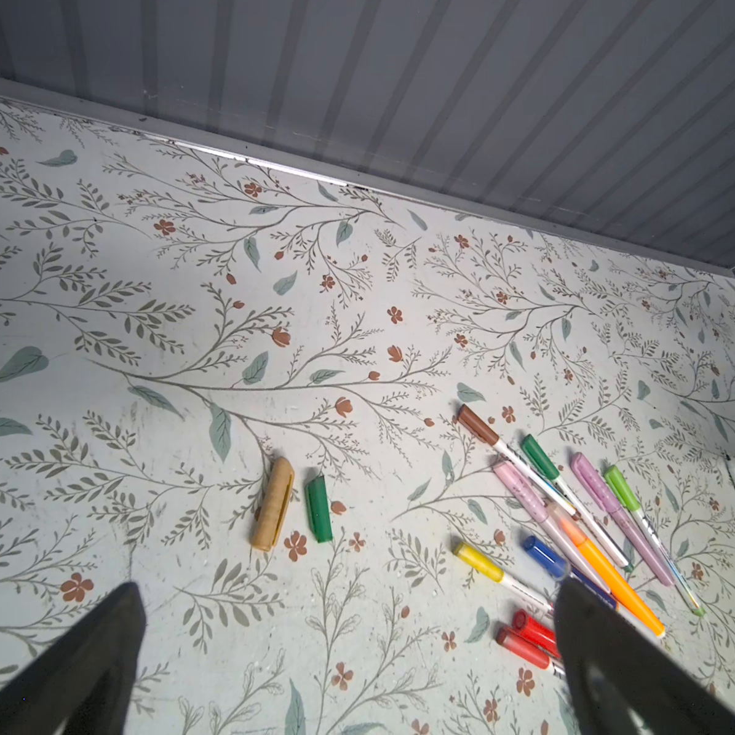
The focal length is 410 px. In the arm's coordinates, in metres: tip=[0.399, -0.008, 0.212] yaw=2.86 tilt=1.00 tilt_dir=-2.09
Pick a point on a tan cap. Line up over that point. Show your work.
Tan cap: at (273, 505)
Spot straight below the gripper: (234, 604)
Gap right in the image: about 0.018 m
Gap up in the image: about 0.055 m
Image right, in the arm's axes = (cos(yaw), sin(yaw)) = (cos(2.86), sin(2.86)) = (-0.961, 0.278)
Image up, in the arm's axes = (-sin(yaw), cos(yaw)) = (-0.278, -0.961)
Move = gap right * image right + gap up * image up = 0.018 * (-0.961, 0.278) + 0.055 * (-0.278, -0.961) = (-0.033, -0.048) m
Target = tip + move = (0.399, -0.008) + (-0.033, -0.048) = (0.366, -0.056) m
Distance to move = sqrt((-0.033)^2 + (-0.048)^2) = 0.058 m
Lined up to begin with (within 0.02 m)? 0.058 >= 0.02, so no
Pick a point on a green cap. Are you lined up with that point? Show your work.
Green cap: at (317, 508)
Spot straight below the gripper: (234, 604)
Gap right in the image: about 0.051 m
Gap up in the image: about 0.055 m
Image right, in the arm's axes = (cos(yaw), sin(yaw)) = (cos(2.86), sin(2.86)) = (-0.961, 0.278)
Image up, in the arm's axes = (-sin(yaw), cos(yaw)) = (-0.278, -0.961)
Move = gap right * image right + gap up * image up = 0.051 * (-0.961, 0.278) + 0.055 * (-0.278, -0.961) = (-0.064, -0.039) m
Target = tip + move = (0.399, -0.008) + (-0.064, -0.039) = (0.335, -0.047) m
Distance to move = sqrt((-0.064)^2 + (-0.039)^2) = 0.075 m
Lined up (within 0.02 m)? 0.075 >= 0.02, so no
